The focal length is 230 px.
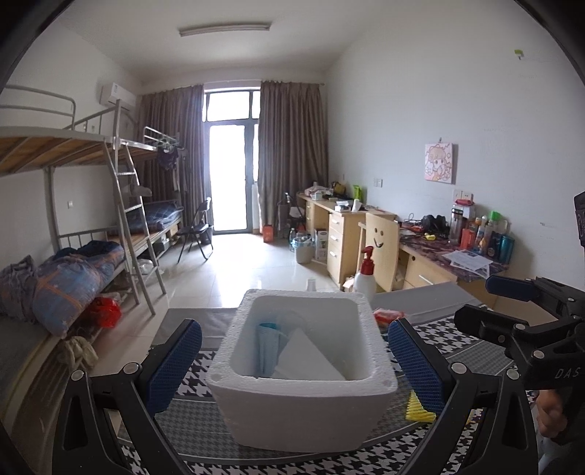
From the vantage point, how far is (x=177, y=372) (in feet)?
0.249

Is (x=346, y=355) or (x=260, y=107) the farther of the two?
(x=260, y=107)

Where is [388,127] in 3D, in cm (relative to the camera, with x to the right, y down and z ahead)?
(94.3, -127.1, 185.0)

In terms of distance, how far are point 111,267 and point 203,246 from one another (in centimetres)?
197.8

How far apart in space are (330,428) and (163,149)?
3022mm

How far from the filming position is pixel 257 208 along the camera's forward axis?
381.8cm

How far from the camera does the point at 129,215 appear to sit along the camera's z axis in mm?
2643

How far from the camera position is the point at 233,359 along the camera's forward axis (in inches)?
8.06

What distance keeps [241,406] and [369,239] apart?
1.358m

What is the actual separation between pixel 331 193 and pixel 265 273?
1414 millimetres

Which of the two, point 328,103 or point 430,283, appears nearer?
point 430,283

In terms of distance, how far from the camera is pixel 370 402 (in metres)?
0.159

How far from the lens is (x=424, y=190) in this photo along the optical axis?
1540mm

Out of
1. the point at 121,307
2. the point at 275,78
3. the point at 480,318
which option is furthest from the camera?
the point at 275,78

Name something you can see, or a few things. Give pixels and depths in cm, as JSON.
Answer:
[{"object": "white foam box", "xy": [303, 398], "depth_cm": 15.8}, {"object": "blue face mask", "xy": [269, 346], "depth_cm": 29.7}]

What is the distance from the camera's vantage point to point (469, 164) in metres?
1.046

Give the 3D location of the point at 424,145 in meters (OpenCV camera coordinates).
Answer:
(1.044, -0.875, 1.438)

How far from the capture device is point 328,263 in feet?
7.836
